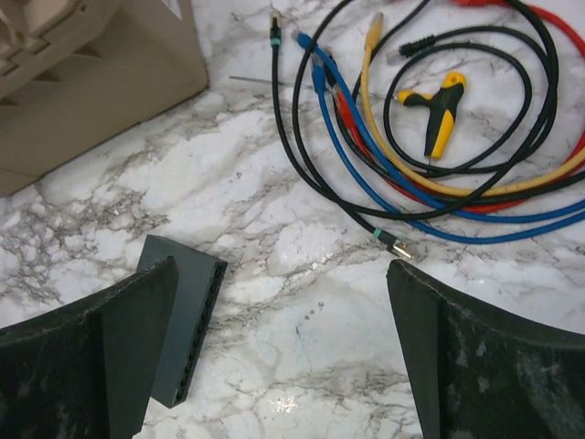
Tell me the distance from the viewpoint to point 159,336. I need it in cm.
It's 13.1 centimetres away.

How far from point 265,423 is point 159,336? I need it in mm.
It comes to 266 millimetres.

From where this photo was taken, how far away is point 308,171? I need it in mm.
The camera is 369 millimetres from point 308,171.

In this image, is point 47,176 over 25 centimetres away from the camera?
yes

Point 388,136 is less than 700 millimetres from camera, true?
yes

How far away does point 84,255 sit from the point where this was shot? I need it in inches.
Approximately 18.7 inches.

